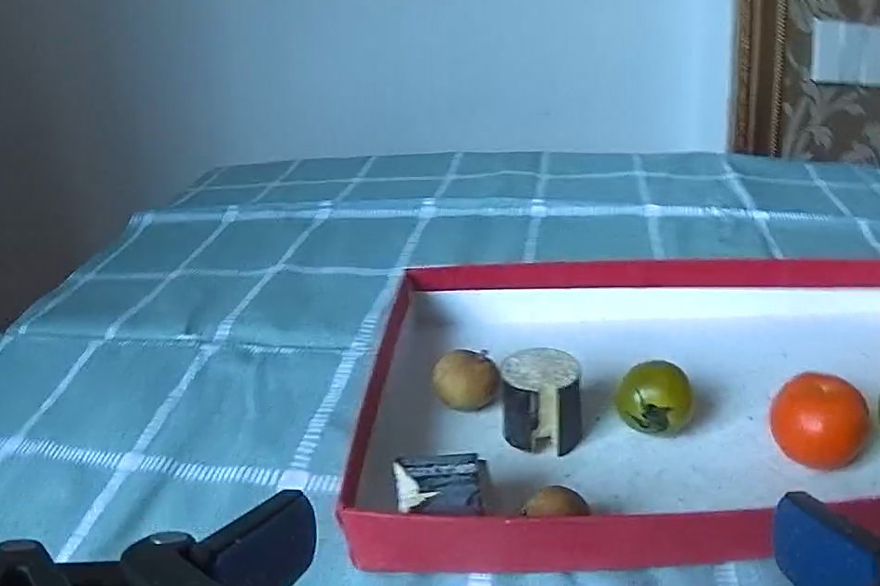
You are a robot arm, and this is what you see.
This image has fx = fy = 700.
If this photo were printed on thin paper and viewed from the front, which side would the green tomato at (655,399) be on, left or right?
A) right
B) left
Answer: A)
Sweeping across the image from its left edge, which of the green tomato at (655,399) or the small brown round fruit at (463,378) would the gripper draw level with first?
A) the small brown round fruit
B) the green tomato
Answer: A)
